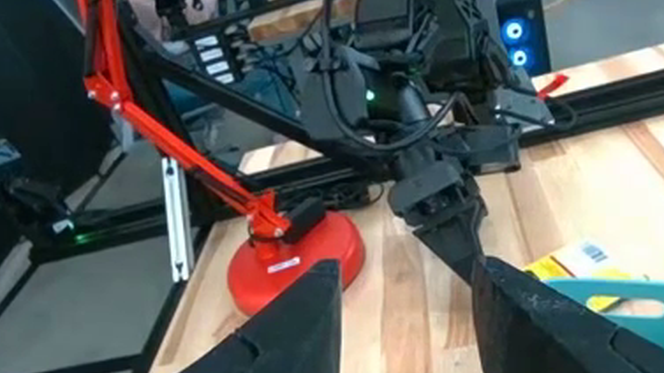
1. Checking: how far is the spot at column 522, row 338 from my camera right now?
The camera is 8.6 centimeters from the spot at column 522, row 338.
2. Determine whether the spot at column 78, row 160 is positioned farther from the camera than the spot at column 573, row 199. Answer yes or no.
yes
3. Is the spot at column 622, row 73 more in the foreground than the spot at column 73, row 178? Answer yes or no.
yes
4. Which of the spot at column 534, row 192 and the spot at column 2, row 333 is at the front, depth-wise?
The spot at column 534, row 192 is closer.
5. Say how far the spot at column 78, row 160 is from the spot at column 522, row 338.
~345.6 centimeters
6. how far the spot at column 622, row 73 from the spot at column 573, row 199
They're about 26.7 centimeters apart.
